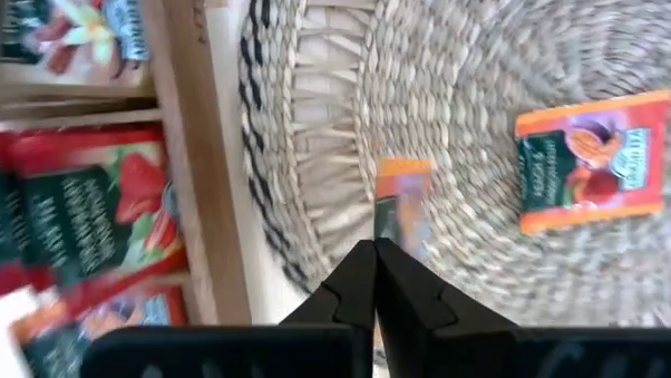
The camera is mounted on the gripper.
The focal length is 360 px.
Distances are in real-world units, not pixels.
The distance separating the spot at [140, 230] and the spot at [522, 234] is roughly 20 centimeters.
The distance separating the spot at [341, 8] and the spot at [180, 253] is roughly 14 centimeters.
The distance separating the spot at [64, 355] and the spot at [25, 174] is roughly 9 centimeters.
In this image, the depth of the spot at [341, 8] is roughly 18 centimeters.
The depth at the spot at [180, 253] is 17 centimeters.
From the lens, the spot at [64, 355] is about 17 centimeters away.
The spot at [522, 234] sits 20 centimeters from the camera.
